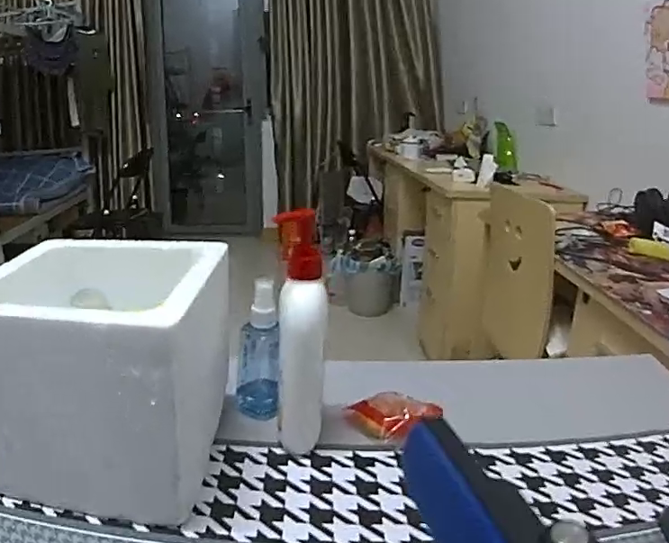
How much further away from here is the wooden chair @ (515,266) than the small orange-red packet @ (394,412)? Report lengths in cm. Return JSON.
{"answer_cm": 78.4}
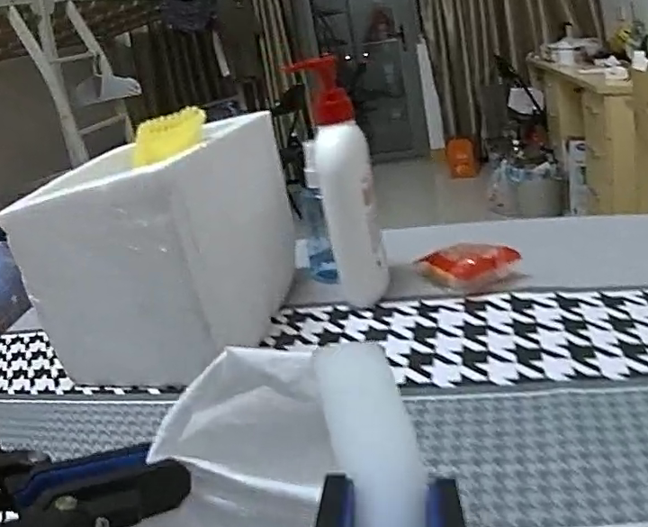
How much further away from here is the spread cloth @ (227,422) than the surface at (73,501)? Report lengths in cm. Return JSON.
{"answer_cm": 3.7}
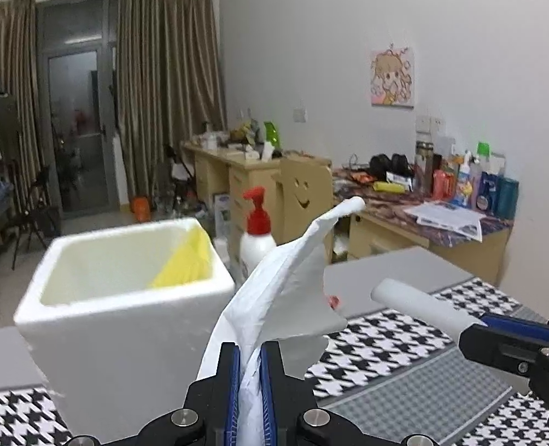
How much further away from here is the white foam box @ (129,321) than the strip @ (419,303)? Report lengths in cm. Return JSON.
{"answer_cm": 5.2}
